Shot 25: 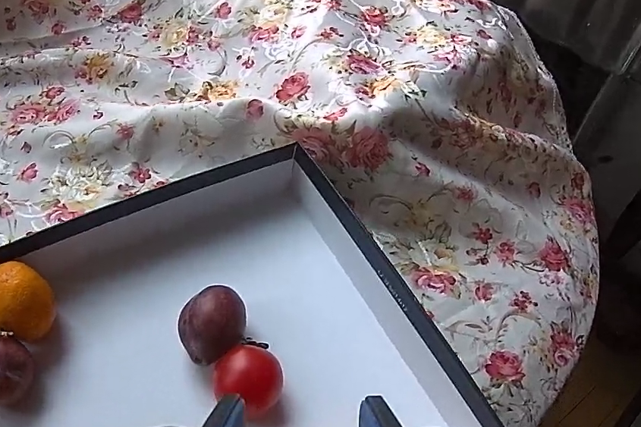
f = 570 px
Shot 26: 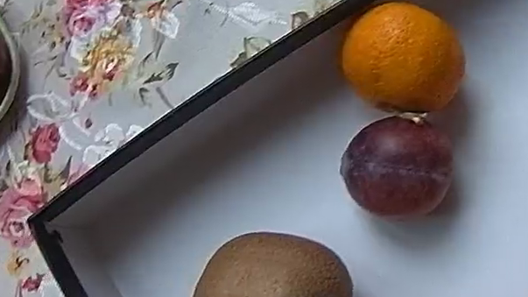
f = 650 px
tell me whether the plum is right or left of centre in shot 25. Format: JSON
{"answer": "left"}
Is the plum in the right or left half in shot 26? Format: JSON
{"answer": "right"}
